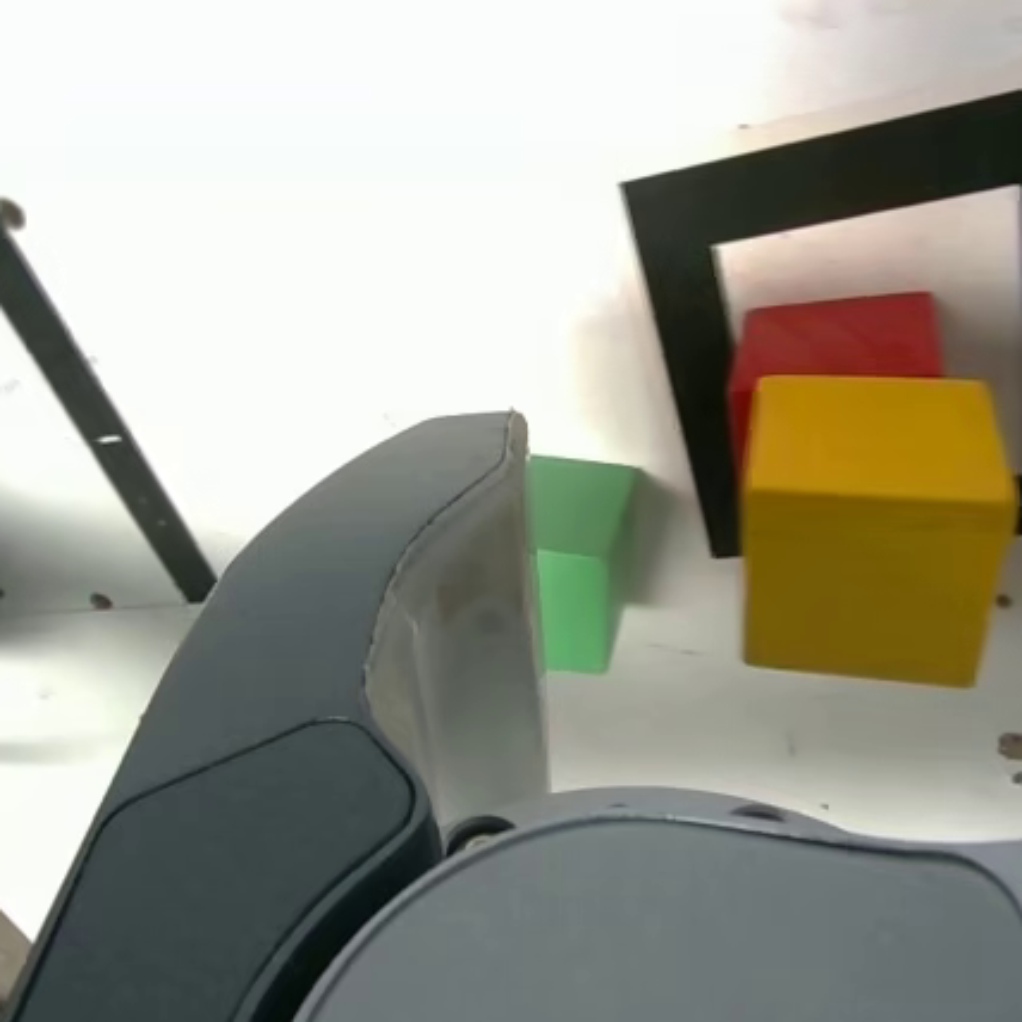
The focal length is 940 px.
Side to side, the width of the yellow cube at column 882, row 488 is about 4.1 cm.
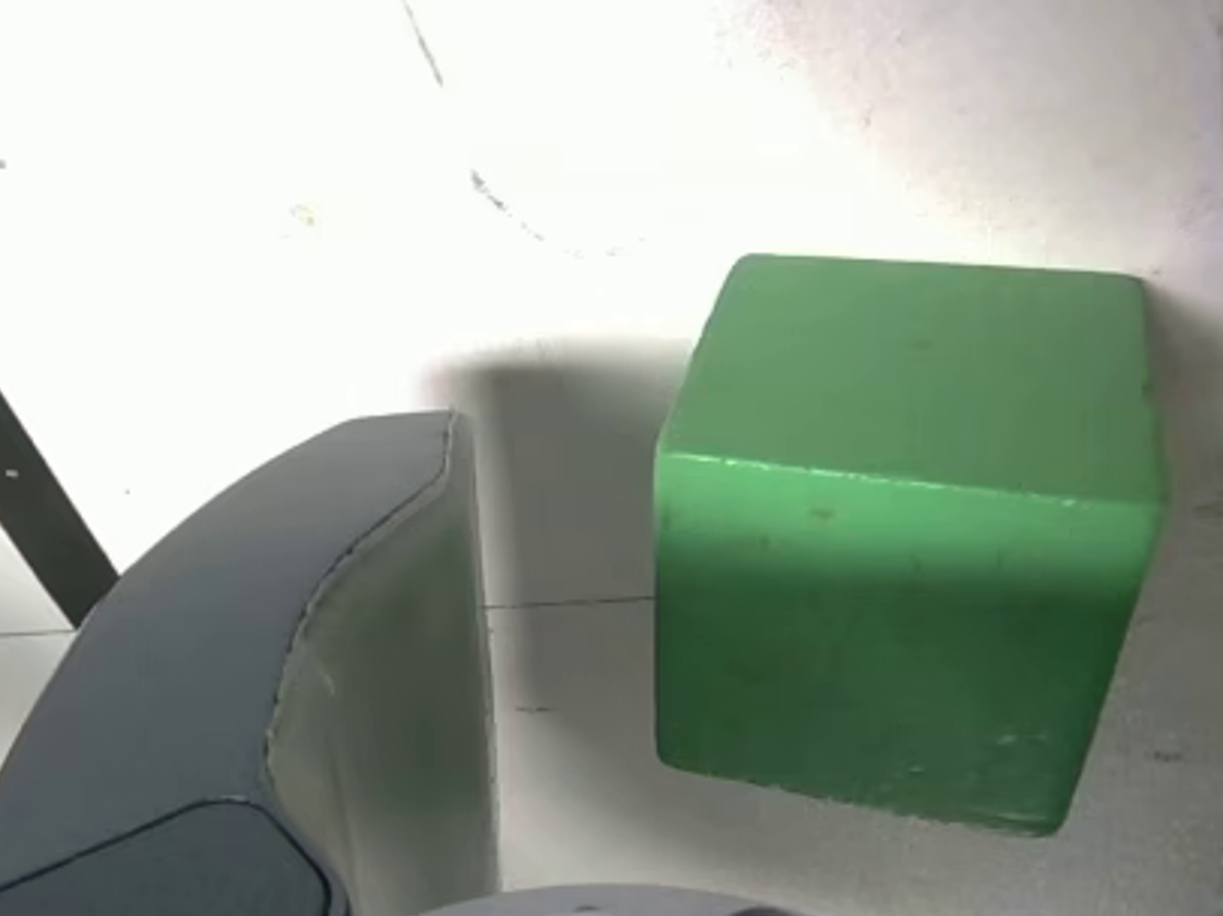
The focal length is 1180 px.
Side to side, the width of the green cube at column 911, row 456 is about 3.8 cm.
